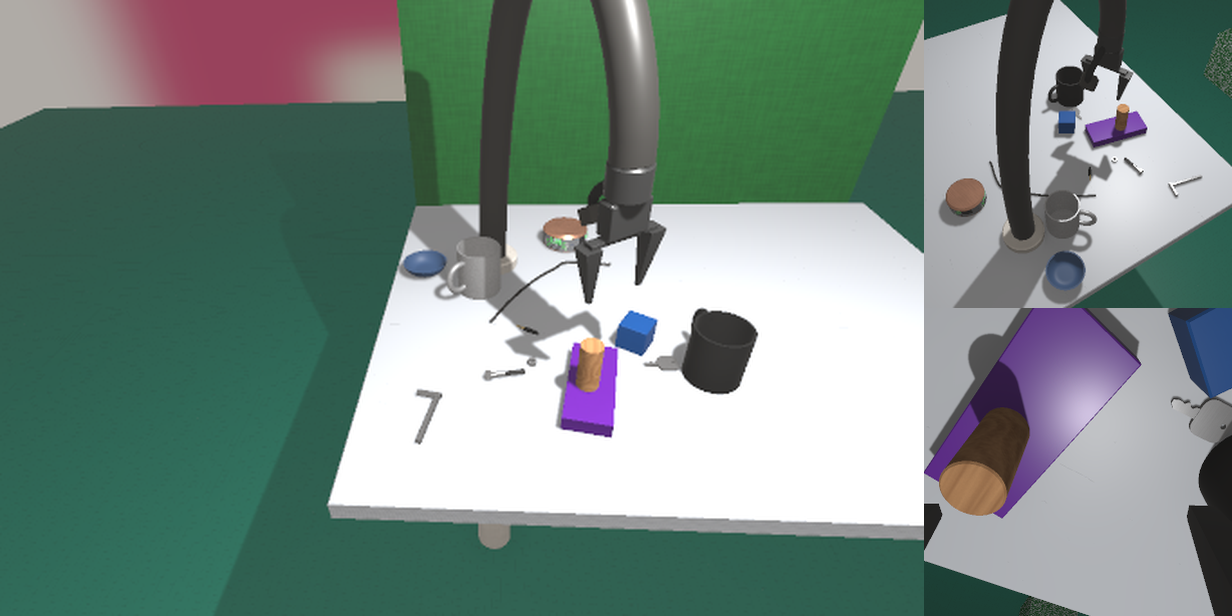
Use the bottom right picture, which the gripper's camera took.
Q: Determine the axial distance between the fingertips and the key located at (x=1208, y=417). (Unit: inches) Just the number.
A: 5.4
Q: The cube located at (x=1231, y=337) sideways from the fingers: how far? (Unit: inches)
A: right 2.9
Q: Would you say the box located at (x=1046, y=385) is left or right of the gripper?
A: left
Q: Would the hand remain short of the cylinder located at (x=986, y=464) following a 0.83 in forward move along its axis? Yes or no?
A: Yes.
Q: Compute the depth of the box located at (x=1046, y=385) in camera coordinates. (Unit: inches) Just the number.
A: 7.2
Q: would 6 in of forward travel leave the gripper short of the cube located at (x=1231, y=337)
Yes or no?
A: No.
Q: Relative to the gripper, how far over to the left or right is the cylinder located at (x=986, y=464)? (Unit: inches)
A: left 1.5
